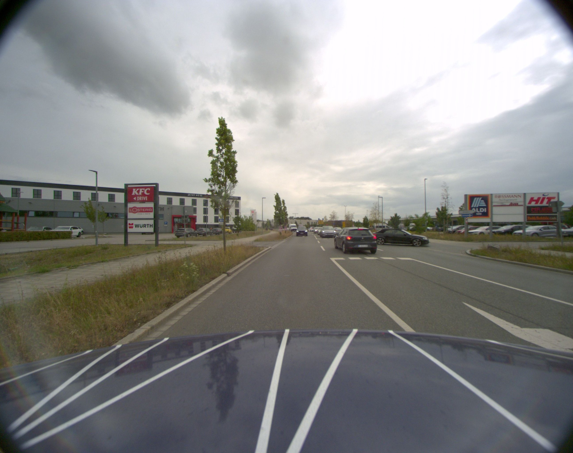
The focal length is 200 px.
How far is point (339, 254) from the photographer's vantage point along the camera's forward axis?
1128 centimetres

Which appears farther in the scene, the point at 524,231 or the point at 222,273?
the point at 524,231

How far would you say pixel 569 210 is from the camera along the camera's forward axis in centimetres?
5244

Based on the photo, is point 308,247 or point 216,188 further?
point 308,247

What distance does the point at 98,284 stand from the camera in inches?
227

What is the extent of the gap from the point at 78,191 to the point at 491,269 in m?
91.7

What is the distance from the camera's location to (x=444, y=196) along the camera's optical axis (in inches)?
951

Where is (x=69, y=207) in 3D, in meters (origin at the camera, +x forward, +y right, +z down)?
(39.77, -43.15, -4.18)

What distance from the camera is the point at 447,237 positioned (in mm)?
21235

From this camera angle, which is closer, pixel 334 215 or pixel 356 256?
pixel 356 256

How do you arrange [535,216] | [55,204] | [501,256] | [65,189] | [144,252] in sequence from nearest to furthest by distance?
1. [501,256]
2. [144,252]
3. [535,216]
4. [55,204]
5. [65,189]

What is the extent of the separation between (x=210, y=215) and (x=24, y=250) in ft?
216

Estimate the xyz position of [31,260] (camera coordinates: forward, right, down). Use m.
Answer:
(10.95, -13.94, 1.70)

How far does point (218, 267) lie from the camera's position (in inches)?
266

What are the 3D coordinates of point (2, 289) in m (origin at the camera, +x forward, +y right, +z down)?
(5.19, -7.36, 1.57)

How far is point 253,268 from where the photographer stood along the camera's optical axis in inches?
322

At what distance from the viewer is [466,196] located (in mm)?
19922

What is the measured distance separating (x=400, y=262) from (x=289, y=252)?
649 cm

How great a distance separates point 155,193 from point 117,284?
10.1m

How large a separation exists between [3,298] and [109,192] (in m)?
80.7

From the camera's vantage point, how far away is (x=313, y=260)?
9.87 meters

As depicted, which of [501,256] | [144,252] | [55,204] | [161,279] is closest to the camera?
[161,279]

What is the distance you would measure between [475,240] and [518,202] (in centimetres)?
610
